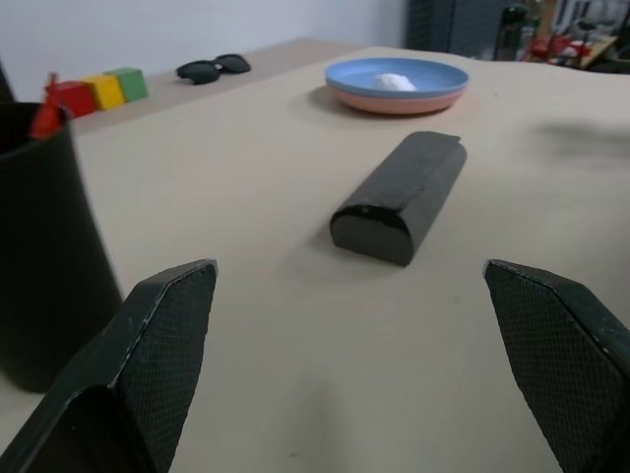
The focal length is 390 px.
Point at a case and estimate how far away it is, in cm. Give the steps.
Pixel: (399, 198)
Endpoints: (369, 174), (437, 214)
Apparent size = sqrt((437 - 369)^2 + (214 - 174)^2) = 79 px
Real size: about 5.7 cm
Distance from the camera = focal length * real size / apparent size = 390 * 5.7 / 79 = 28.1 cm
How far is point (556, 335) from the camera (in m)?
0.072
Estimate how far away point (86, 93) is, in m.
0.542
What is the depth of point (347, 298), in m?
0.233
